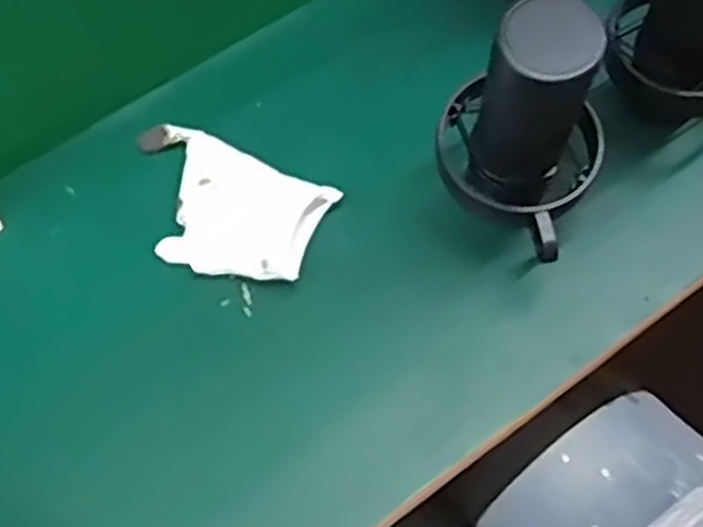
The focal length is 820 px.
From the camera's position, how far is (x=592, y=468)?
1.875 feet

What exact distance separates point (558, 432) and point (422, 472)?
115mm

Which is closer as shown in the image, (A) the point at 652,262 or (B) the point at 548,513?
(B) the point at 548,513

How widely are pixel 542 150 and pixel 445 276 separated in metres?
0.156

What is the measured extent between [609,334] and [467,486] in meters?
0.178

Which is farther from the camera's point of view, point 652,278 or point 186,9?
point 186,9

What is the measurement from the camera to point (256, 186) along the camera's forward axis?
55.4 centimetres

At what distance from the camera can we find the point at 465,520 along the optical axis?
0.635 meters

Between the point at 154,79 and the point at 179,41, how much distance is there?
0.281 feet

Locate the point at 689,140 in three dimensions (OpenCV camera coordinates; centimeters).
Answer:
(25.2, -9.2, 59.7)

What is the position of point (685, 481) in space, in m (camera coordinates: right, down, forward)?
(0.222, 0.143, 0.549)

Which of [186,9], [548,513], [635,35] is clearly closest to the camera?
[635,35]

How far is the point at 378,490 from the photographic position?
651mm

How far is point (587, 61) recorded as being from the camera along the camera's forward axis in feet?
1.275

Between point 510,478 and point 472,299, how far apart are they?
13.2 cm

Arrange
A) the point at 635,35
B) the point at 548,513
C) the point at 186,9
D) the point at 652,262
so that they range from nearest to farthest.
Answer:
the point at 635,35 < the point at 548,513 < the point at 652,262 < the point at 186,9

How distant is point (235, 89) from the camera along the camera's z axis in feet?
1.976

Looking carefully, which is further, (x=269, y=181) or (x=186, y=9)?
(x=186, y=9)

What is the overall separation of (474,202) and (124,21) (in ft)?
3.597

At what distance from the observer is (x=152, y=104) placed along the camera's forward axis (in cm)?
60.9

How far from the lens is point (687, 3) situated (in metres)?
0.475

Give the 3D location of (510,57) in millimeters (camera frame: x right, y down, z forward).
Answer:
(77, -100, 389)

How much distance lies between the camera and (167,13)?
1401mm
